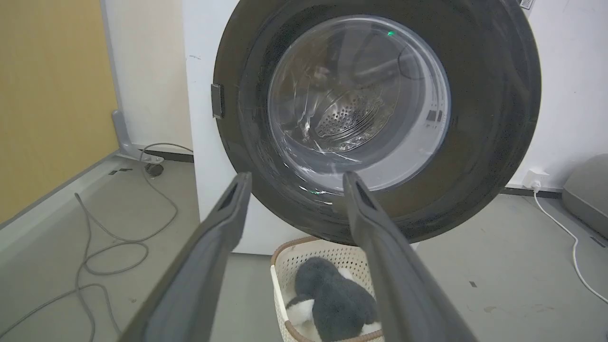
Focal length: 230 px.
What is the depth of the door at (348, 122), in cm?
35.2
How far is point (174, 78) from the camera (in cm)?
93.8
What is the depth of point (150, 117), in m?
1.014
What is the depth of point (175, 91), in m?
0.963
